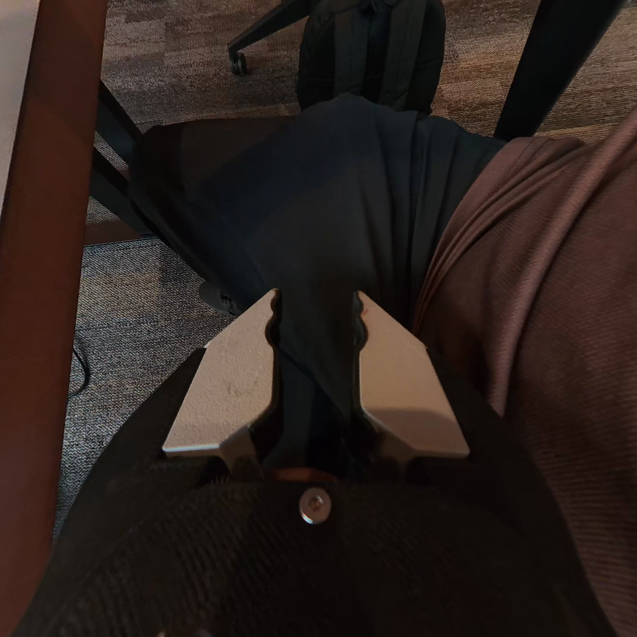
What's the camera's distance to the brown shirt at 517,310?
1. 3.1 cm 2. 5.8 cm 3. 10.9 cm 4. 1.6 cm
3. 10.9 cm
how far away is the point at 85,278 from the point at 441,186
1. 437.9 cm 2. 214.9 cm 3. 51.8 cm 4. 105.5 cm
4. 105.5 cm
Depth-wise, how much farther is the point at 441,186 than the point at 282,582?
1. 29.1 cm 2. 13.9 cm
2. 13.9 cm
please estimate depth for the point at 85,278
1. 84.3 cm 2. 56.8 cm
1. 84.3 cm
